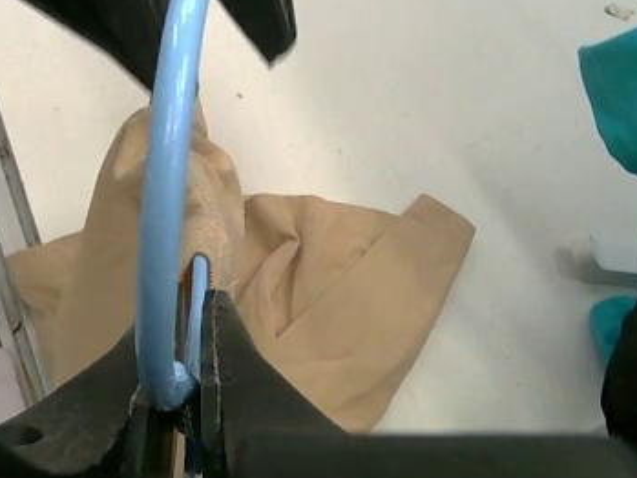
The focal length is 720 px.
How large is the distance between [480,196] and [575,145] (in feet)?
0.396

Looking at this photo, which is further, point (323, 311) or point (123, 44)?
point (323, 311)

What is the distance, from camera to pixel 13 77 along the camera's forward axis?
616 mm

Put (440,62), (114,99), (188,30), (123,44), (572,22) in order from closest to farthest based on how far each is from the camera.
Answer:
(188,30)
(123,44)
(114,99)
(440,62)
(572,22)

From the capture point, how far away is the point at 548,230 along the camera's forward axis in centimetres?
62.3

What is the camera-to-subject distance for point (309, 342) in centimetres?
52.5

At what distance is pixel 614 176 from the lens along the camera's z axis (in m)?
0.672

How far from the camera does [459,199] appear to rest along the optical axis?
2.053 ft

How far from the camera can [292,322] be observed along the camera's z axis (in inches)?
20.58

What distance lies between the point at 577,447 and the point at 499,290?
559mm

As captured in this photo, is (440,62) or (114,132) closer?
(114,132)

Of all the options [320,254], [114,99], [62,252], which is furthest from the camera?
[114,99]

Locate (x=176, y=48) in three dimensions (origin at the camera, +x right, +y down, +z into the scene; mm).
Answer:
(-15, -20, 74)

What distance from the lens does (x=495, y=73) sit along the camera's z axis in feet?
2.373

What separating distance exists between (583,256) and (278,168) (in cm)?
25.3

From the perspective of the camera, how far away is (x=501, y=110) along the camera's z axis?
2.284ft

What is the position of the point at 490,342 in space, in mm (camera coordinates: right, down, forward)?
(126, 77, 554)

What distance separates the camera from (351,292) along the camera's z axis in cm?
55.4

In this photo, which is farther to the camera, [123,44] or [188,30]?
[123,44]

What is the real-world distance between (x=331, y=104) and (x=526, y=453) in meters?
0.641

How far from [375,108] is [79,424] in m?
0.614

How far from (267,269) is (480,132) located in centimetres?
26.0

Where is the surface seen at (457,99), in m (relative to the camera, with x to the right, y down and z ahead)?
(0.129, -0.132, 0.694)
